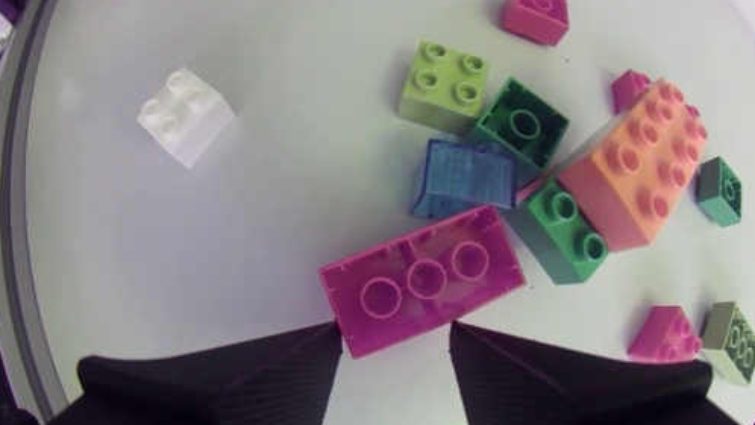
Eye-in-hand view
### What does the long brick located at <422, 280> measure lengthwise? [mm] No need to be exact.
Approx. 60 mm.

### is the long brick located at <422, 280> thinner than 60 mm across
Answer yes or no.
Yes.

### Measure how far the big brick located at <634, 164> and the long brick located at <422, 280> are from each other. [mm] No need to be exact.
Approx. 72 mm.

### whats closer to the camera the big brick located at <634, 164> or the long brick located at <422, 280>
The big brick.

